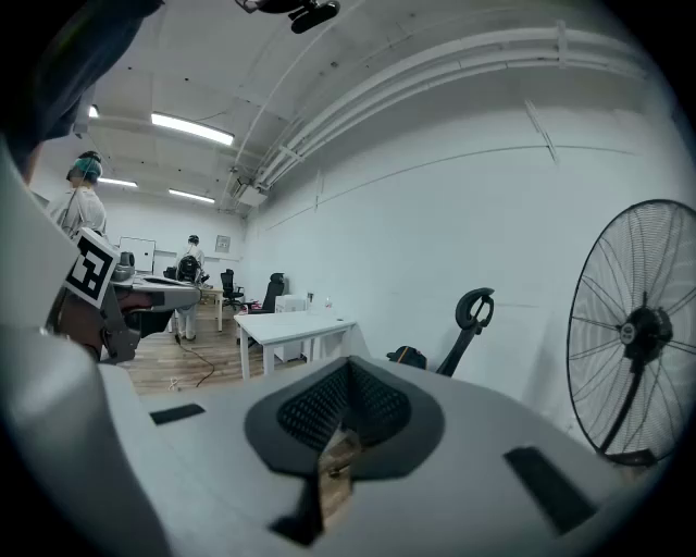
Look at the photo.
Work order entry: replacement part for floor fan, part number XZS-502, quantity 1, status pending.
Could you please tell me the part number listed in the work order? XZS-502
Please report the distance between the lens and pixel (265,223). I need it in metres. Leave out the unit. 3.63
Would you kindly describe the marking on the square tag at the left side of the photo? It has a blocky black-and-white pattern, like a fiducial marker.
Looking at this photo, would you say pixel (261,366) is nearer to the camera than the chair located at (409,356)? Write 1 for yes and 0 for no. 0
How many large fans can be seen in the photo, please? There is one large fan.
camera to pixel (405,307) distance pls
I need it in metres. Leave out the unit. 1.20
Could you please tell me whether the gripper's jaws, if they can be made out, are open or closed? Can't tell clearly
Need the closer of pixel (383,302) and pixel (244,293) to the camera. pixel (383,302)
